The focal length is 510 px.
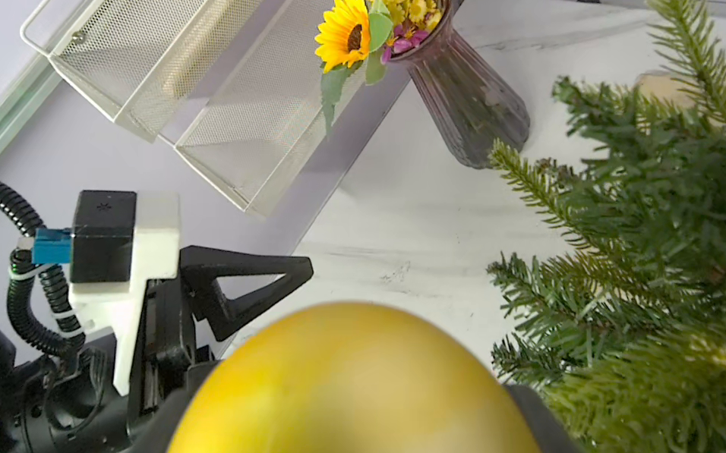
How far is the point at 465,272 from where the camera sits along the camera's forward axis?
0.59m

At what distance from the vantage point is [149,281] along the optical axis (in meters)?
0.31

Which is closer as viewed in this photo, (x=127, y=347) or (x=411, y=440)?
(x=411, y=440)

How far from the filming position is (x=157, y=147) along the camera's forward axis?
23.86 inches

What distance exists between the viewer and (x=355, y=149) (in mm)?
792

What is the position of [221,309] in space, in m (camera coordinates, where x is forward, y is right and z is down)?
(0.325, -0.087, 0.046)

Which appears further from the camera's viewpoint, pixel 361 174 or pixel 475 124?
pixel 361 174

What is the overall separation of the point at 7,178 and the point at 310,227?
0.39 m

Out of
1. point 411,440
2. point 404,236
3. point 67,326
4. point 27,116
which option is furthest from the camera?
point 404,236

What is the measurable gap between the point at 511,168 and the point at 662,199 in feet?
0.45

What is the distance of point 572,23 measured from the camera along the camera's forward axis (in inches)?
25.56

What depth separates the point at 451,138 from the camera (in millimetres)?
628

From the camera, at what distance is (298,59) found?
0.64m

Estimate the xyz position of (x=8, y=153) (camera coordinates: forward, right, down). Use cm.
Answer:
(51.6, -37.0, -7.2)

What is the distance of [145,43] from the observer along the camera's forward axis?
532 mm

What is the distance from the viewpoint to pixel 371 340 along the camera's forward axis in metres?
0.08

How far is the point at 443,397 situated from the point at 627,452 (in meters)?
0.09

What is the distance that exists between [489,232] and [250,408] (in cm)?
54.8

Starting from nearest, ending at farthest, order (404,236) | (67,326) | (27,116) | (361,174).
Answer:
(67,326) → (27,116) → (404,236) → (361,174)

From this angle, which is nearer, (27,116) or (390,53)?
(390,53)

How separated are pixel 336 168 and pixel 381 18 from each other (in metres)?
0.36

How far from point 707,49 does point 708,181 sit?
0.12 meters

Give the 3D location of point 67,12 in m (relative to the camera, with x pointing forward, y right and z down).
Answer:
(0.494, -0.309, -0.207)
